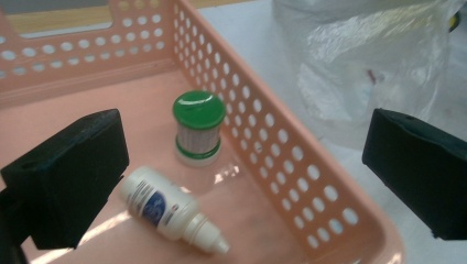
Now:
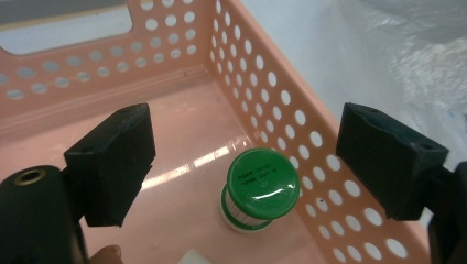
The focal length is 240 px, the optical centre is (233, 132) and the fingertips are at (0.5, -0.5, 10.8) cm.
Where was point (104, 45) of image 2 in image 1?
[91, 35]
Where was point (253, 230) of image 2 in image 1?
[202, 160]
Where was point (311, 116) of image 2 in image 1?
[242, 76]
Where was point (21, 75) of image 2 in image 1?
[25, 54]
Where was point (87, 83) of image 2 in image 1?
[76, 66]
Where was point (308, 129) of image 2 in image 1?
[239, 83]
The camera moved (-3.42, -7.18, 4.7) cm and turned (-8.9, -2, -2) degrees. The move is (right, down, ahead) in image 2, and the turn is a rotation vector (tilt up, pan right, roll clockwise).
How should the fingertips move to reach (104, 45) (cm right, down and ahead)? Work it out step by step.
In image 1: (91, 35)
Lens distortion: small
Corrected for the turn = (91, 35) rotated by (8.9, 2, 2) degrees = (96, -14)
Disparity in y = -14 − 45 = -59 px
Pixels from centre = -14 − 132 = -146 px
Depth = (focal length × move down − pixels from centre × move ahead) / disparity = (240 × (-7.18) − (-146) × 4.7) / (-59) = (-1723.2 − (-686.2)) / (-59) = -1037 / (-59) = 17.6 cm
Right of the camera ≈ -9.7 cm
Down from the camera ≈ -6.4 cm
Offset = (right, down, depth) − fingertips = (-9.7, -6.4, 17.6) − (0.5, -0.5, 10.8) = (-10.2, -5.9, 6.8) cm
If I closed now, would that point be between the fingertips? no
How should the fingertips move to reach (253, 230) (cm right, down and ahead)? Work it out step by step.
In image 1: (202, 160)
Lens distortion: small
Corrected for the turn = (202, 160) rotated by (8.9, 2, 2) degrees = (210, 122)
Disparity in y = 122 − 230 = -108 px
Pixels from centre = 122 − 132 = -10 px
Depth = (focal length × move down − pixels from centre × move ahead) / disparity = (240 × (-7.18) − (-10) × 4.7) / (-108) = (-1723.2 − (-47)) / (-108) = -1676.2 / (-108) = 15.5 cm
Right of the camera = (x − centre x) × depth / focal length = (253 − 233) × 15.5 / 240 = 1.3 cm
Down from the camera = (y − centre y) × depth / focal length = (230 − 132) × 15.5 / 240 = 6.3 cm
Offset = (right, down, depth) − fingertips = (1.3, 6.3, 15.5) − (0.5, -0.5, 10.8) = (0.8, 6.8, 4.7) cm
If I closed now, would that point be between the fingertips? no
